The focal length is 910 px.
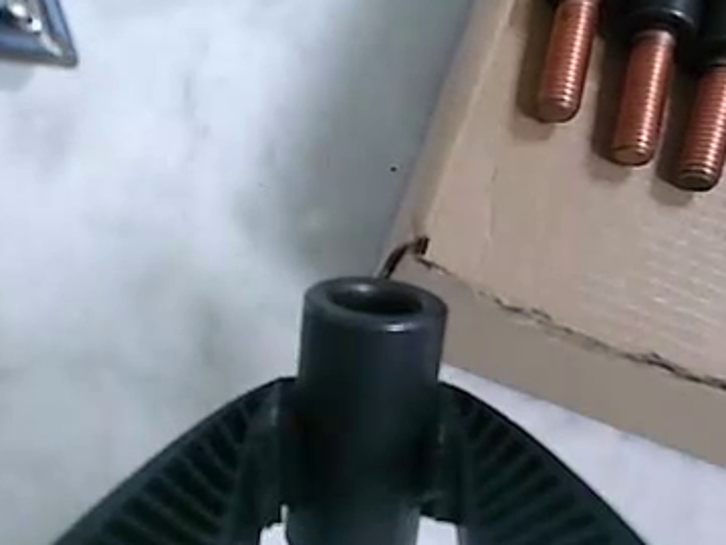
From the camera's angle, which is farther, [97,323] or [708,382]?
[97,323]

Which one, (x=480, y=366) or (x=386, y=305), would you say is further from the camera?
(x=480, y=366)

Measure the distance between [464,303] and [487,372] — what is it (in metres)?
0.035

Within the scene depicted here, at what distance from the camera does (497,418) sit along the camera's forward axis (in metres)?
0.121

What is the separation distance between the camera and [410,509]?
0.127 m

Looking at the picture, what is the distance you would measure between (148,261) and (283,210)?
0.094ft

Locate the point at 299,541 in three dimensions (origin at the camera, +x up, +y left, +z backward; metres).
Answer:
(-0.038, 0.009, -0.129)

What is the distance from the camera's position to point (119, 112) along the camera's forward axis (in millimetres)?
192

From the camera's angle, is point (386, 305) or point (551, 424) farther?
point (551, 424)

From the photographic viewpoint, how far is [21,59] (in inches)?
7.58

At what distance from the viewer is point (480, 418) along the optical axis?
122 mm

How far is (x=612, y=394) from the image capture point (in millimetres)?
161

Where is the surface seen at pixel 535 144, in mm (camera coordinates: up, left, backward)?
(28, -38, -200)

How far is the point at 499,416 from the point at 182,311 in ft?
0.262

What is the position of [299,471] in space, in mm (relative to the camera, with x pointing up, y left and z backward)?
(-28, 9, -127)

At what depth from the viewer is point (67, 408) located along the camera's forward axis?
0.171 m

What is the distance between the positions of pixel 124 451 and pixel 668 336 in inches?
4.39

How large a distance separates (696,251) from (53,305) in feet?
0.439

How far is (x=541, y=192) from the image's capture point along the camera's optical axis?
19.6 cm

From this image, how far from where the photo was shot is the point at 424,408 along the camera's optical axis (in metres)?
0.123

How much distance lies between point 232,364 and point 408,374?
6.5 centimetres
